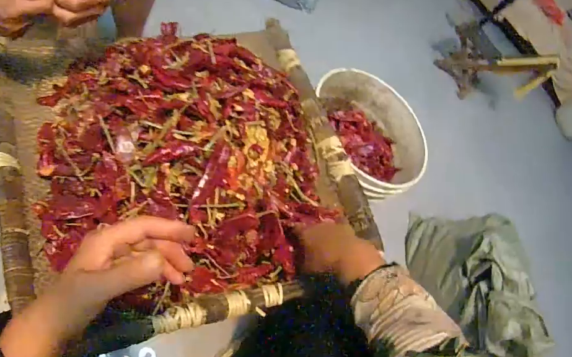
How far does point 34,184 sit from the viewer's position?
1.502 ft

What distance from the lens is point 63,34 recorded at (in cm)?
58.7

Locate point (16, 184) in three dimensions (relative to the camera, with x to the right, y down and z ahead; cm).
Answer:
(-35.4, -0.7, 41.6)

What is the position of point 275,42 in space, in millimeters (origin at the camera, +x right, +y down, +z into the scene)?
(-19, -307, 819)

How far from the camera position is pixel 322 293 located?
501 millimetres

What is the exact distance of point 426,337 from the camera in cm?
34.3

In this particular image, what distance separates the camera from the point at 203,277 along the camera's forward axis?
1.691 ft

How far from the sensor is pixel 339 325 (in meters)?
0.465

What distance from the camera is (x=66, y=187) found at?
0.466 m

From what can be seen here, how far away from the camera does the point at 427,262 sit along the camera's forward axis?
1.042m

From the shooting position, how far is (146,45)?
2.100 feet
